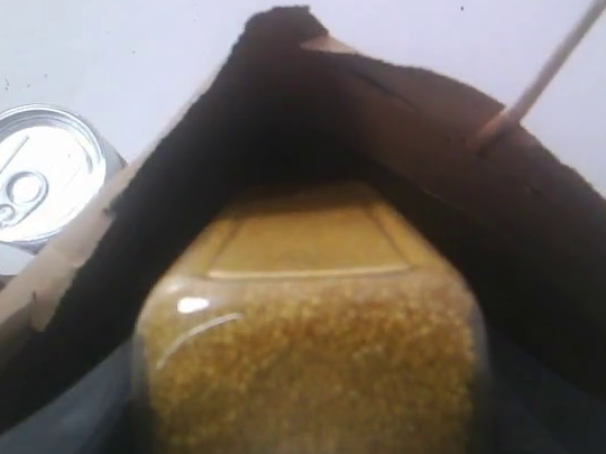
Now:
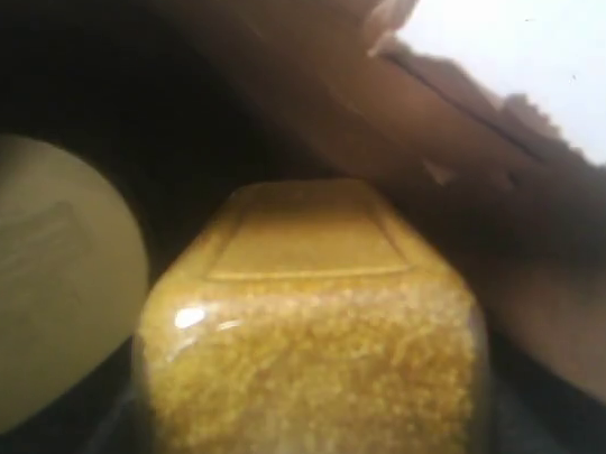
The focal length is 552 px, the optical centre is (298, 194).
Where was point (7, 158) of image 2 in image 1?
hidden
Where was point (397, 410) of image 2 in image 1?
moved
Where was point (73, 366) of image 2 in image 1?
out of view
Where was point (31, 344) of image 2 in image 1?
out of view
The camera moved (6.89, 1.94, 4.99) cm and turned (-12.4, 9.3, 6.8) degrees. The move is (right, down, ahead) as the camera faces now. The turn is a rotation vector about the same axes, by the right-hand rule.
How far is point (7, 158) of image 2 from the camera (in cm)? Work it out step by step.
Same point in image 1: hidden, so can't triangulate
Depth ≈ 17.3 cm
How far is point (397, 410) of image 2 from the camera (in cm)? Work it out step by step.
Same point in image 1: it moved, so can't triangulate
Depth ≈ 6.6 cm
